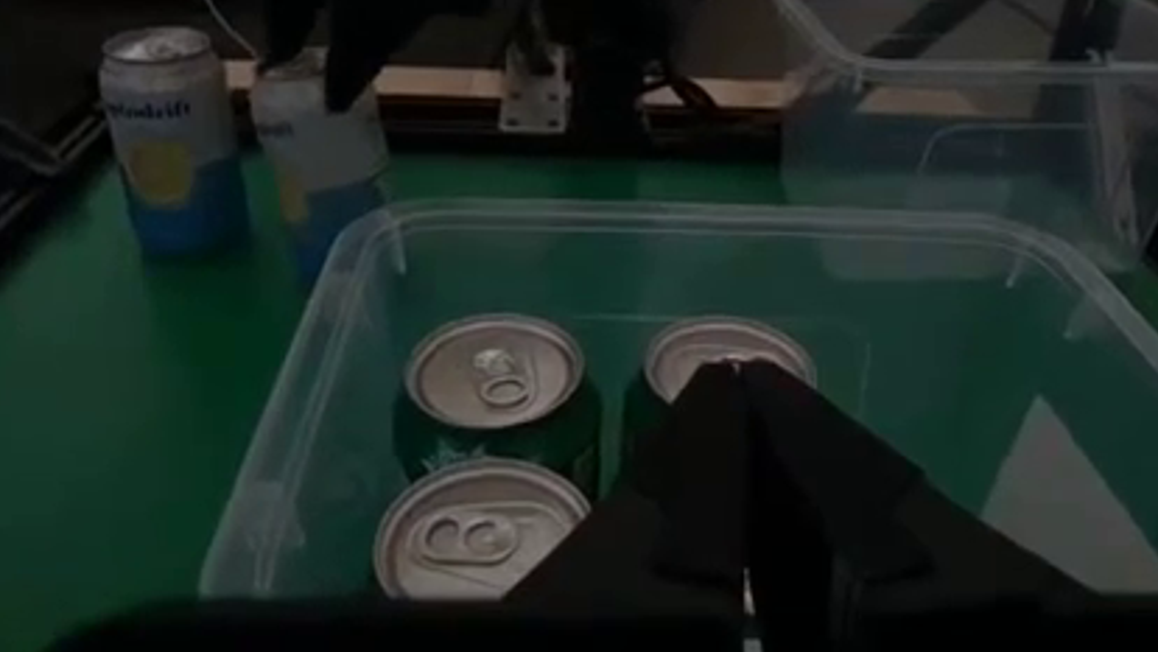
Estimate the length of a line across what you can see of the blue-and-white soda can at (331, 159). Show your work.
Physical size ≈ 6.1 cm
Opposite edges: (276, 176), (383, 144)
Apparent size = √((383 - 276)² + (176 - 144)²) = 112 px
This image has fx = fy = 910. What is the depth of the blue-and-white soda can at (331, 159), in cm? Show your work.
Distance = focal length × physical size / apparent size = 910 × 6.1 / 112 = 49.6 cm
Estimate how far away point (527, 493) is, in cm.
23.2
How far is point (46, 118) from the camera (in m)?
2.392
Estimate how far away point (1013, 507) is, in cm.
32.6
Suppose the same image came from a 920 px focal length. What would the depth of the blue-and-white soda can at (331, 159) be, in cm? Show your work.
Distance = focal length × physical size / apparent size = 920 × 6.1 / 112 = 50.1 cm
